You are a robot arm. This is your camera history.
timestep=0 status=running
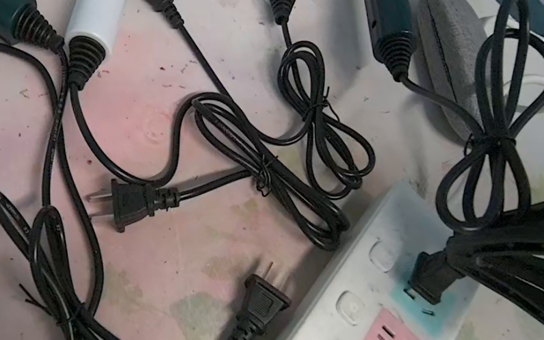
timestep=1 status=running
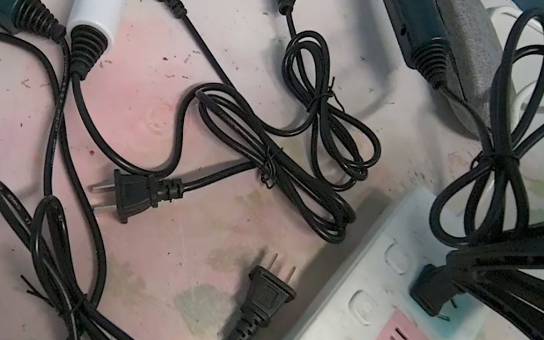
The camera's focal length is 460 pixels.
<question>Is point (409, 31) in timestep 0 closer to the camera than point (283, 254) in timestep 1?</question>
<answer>no</answer>
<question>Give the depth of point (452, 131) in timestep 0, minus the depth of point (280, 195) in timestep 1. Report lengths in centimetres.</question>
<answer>10.9</answer>
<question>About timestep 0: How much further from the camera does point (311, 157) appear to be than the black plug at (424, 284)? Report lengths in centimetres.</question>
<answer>6.0</answer>
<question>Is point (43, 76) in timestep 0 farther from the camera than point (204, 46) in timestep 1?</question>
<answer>no</answer>
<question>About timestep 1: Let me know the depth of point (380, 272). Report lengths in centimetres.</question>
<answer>27.7</answer>
